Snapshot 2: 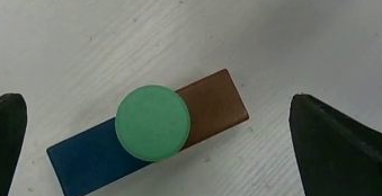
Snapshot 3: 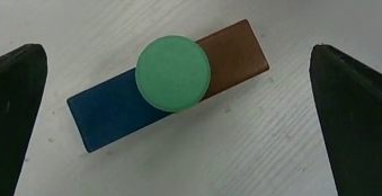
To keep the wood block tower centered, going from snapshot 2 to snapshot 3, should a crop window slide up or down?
Up.

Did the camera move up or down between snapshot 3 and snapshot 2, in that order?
Up.

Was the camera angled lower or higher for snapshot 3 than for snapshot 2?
Lower.

